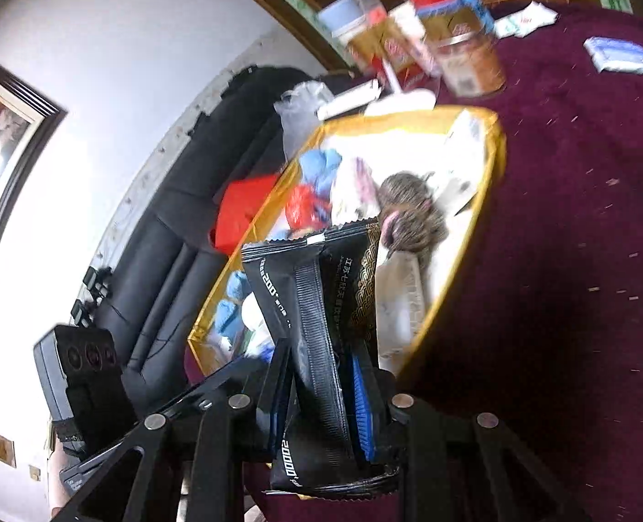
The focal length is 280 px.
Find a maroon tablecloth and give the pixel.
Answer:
(574, 262)

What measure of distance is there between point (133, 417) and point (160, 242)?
1.015 metres

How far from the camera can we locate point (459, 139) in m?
0.178

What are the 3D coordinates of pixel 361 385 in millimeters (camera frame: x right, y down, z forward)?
(13, 40, 85)

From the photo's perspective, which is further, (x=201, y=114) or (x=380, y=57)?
(x=201, y=114)

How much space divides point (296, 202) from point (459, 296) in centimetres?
18.4

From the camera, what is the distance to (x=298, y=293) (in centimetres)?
11.1

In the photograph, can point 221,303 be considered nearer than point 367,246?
No

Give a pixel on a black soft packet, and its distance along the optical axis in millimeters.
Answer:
[318,331], 103 millimeters

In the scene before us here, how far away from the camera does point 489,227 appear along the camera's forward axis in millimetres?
183

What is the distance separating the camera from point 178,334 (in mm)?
1021

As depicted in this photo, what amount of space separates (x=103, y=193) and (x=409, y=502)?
58.53 inches

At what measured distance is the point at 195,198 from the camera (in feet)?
3.521

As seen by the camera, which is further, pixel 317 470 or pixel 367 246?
pixel 367 246

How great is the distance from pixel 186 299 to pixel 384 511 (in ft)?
3.559

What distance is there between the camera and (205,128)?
3.692ft

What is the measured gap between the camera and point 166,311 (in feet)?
3.373

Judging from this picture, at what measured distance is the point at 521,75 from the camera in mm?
219

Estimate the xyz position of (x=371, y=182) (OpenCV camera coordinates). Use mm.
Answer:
(41, -65, 225)

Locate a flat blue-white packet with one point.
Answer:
[625, 54]
